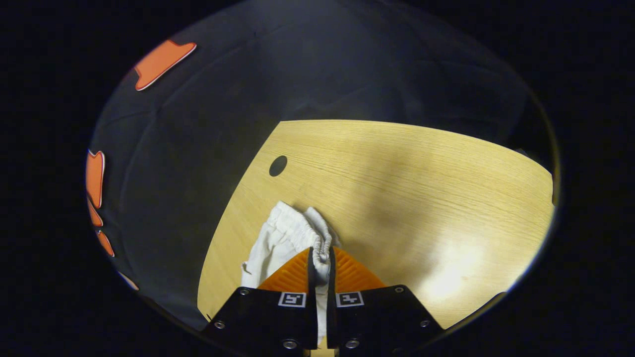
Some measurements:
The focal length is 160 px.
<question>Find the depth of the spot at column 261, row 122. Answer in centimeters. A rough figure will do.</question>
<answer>47 cm</answer>
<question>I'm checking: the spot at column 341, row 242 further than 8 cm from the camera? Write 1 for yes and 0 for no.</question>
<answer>1</answer>
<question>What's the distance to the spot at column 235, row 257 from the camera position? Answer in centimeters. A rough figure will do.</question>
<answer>31 cm</answer>
